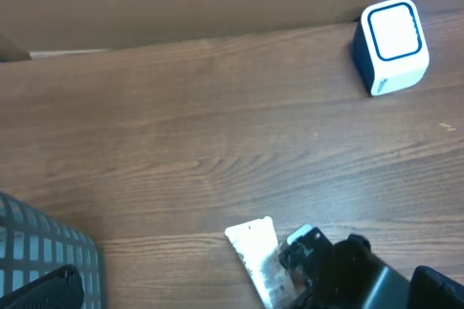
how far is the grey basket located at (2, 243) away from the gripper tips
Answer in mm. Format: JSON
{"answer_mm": 273}
